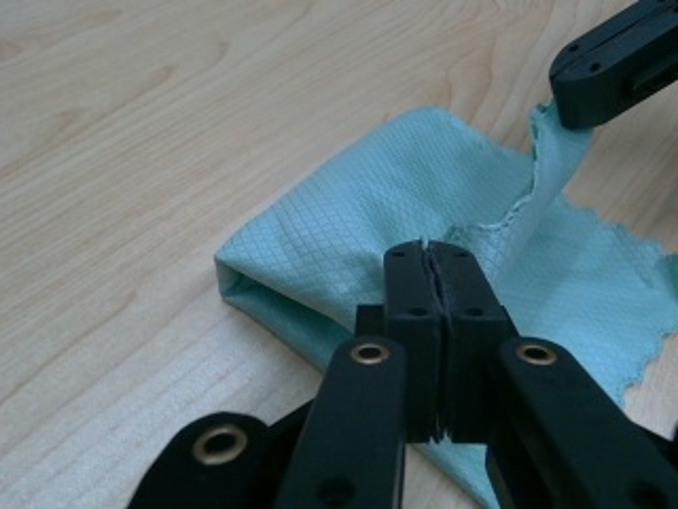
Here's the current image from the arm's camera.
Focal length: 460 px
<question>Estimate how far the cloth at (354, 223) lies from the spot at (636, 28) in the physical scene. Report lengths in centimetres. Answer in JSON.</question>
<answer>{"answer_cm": 10.6}</answer>
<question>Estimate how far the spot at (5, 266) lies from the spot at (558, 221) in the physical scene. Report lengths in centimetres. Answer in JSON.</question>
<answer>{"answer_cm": 20.4}</answer>
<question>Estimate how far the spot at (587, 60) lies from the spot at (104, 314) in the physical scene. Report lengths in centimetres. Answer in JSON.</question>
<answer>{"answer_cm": 17.2}</answer>
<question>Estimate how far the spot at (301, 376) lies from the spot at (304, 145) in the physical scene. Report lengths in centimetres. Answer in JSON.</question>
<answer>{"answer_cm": 10.5}</answer>
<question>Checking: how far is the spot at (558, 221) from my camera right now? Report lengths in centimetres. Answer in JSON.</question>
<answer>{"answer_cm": 18.4}</answer>
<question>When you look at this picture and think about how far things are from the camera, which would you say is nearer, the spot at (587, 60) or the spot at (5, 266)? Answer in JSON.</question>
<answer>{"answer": "spot at (587, 60)"}</answer>
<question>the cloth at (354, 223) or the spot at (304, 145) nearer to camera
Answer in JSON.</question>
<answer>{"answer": "cloth at (354, 223)"}</answer>
